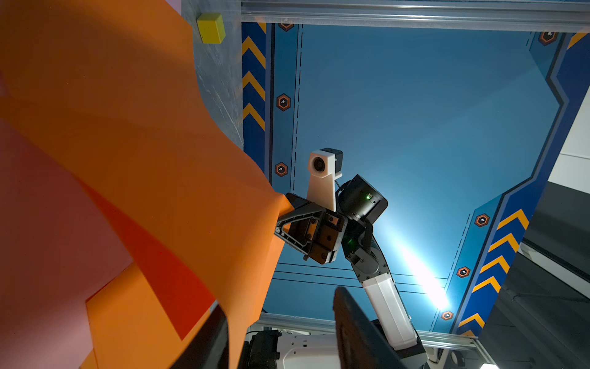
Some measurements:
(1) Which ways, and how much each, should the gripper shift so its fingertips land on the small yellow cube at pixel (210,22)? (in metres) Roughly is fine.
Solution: left by 0.11, up by 0.15 and forward by 0.31
